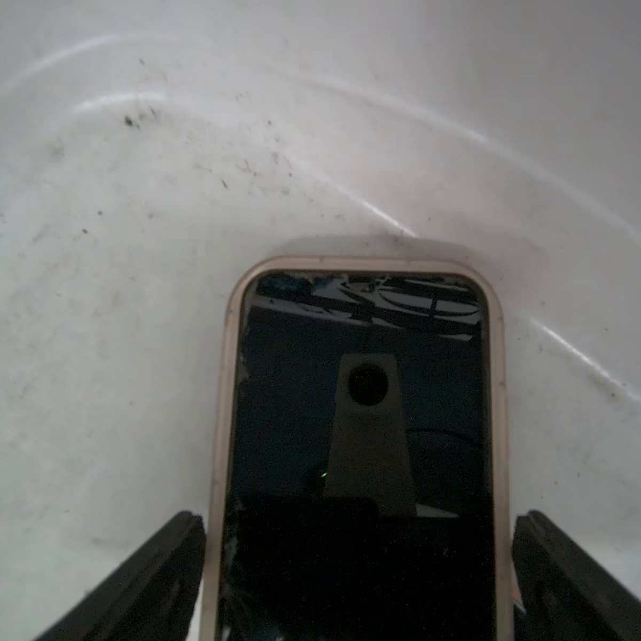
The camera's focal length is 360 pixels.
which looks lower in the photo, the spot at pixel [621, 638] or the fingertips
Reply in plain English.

The spot at pixel [621, 638] is lower in the photo.

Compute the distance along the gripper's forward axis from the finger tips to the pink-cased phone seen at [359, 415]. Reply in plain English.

1.5cm more.

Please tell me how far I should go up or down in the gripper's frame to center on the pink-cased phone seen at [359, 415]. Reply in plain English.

2.2cm up in the wrist view.

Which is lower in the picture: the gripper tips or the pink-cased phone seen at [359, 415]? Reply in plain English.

The gripper tips are lower in the picture.

